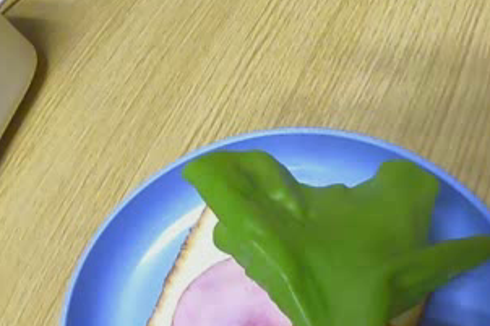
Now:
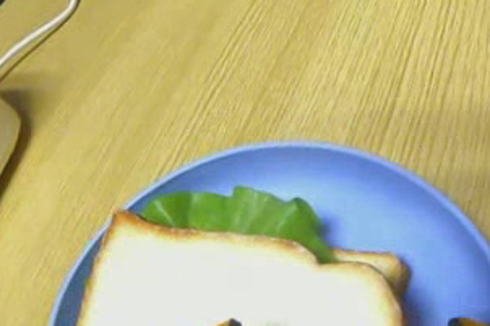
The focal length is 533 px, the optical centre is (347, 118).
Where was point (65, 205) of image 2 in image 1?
[87, 157]
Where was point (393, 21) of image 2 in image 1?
[455, 0]
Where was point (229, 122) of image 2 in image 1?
[274, 87]
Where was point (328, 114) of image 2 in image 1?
[382, 93]
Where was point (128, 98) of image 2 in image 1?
[160, 45]
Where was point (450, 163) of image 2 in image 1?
out of view
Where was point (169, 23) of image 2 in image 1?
out of view
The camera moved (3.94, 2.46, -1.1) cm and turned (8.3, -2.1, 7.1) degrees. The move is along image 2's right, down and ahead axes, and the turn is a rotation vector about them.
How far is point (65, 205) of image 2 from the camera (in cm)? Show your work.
In image 1: (87, 157)
Lens distortion: too large to triangulate
Depth by eye ~ 29.8 cm
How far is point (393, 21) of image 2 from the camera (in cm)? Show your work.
In image 1: (455, 0)
Lens distortion: too large to triangulate
Depth by eye ~ 32.6 cm
